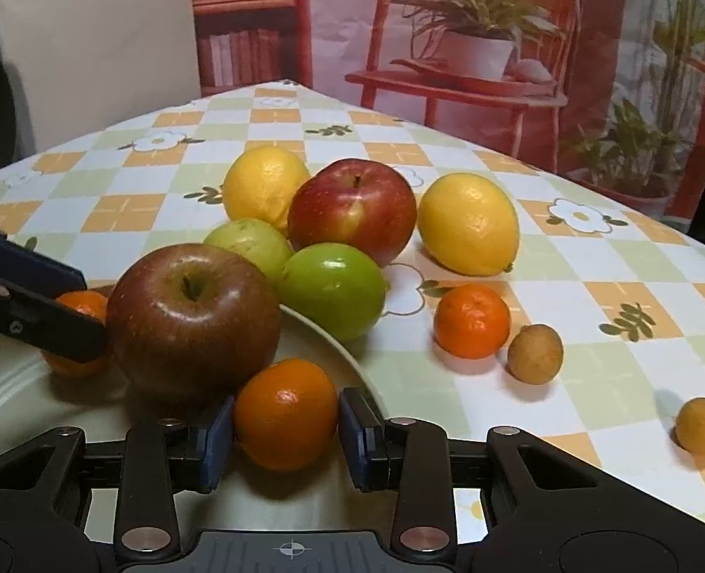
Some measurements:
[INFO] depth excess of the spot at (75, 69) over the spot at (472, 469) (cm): 90.7
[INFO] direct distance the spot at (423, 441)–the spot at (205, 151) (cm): 38.2
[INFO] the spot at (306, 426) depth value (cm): 13.2
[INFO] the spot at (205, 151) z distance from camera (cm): 40.7
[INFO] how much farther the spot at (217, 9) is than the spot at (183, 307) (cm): 56.4
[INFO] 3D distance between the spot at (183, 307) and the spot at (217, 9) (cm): 77.5
